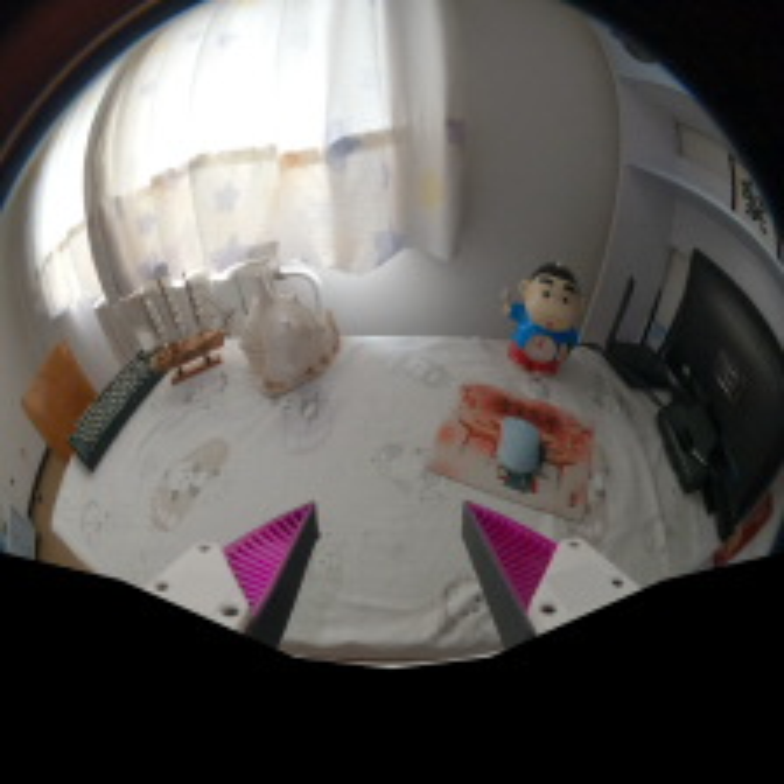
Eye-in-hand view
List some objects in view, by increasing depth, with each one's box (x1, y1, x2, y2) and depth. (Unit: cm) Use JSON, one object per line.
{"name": "light blue computer mouse", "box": [497, 416, 542, 476], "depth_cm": 41.5}
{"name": "red mouse pad", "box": [427, 385, 592, 522], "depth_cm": 45.1}
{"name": "cartoon boy figurine", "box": [504, 262, 581, 374], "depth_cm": 46.5}
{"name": "wooden ship model", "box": [144, 273, 234, 385], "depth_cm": 50.2}
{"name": "black router", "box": [606, 276, 672, 388], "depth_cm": 56.3}

